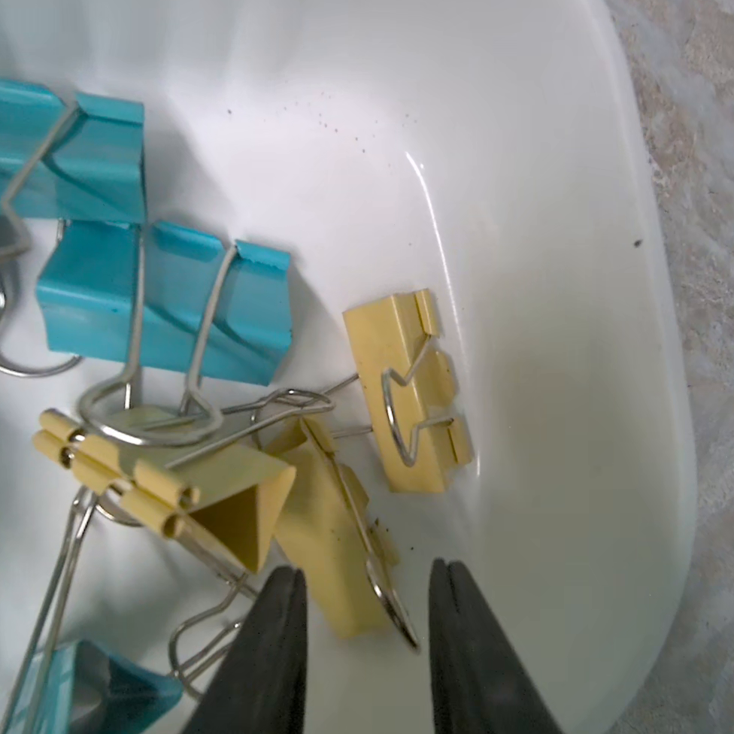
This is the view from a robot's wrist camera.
To hide the teal metal binder clip near <85, 285>, which half of the photo should you cover, the left or right?
=> Left.
If a scanner moves across this frame left to right, which of the teal metal binder clip near <85, 285> or the yellow binder clip near <405, 373> gets scanned earlier?
=> The teal metal binder clip.
